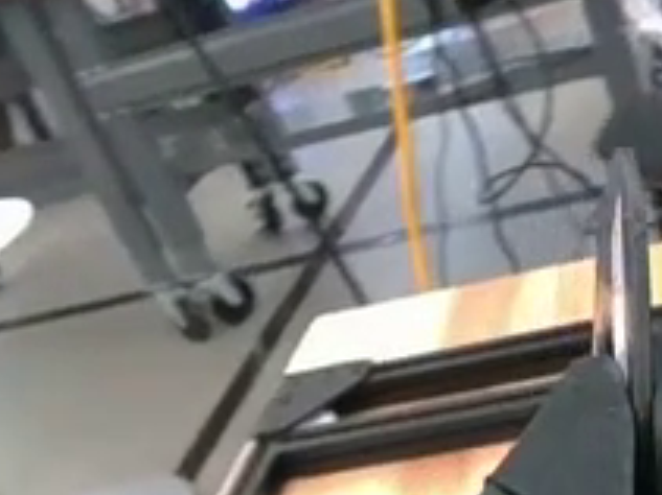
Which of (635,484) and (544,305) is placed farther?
(544,305)

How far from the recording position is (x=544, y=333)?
0.58m

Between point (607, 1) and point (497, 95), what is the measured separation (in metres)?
0.33

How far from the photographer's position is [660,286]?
60.3cm

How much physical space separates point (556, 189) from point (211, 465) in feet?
3.46

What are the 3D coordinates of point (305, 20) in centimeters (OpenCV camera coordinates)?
(-4.4, -48.1, 218.8)

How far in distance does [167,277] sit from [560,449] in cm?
262.4

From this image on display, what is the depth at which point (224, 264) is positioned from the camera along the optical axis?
9.656 feet

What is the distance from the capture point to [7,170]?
3236 mm

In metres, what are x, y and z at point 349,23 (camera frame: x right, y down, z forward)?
(0.047, -0.469, 2.148)

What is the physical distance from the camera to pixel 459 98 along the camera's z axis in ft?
7.27

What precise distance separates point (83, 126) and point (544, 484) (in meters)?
2.50

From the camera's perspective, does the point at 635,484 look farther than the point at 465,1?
No

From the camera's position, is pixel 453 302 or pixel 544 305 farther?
pixel 453 302

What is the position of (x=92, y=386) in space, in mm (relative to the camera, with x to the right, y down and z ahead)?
(-561, 339, 2662)

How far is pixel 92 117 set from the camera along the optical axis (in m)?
2.48

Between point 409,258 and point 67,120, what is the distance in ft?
2.83

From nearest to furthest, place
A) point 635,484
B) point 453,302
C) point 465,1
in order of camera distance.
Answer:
point 635,484
point 453,302
point 465,1

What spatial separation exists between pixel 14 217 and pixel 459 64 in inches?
38.51

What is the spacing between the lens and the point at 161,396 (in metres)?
2.47

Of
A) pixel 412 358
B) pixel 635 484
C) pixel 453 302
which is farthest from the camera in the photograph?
pixel 453 302

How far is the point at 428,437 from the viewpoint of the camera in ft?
1.82

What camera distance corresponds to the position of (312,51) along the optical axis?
2.21m
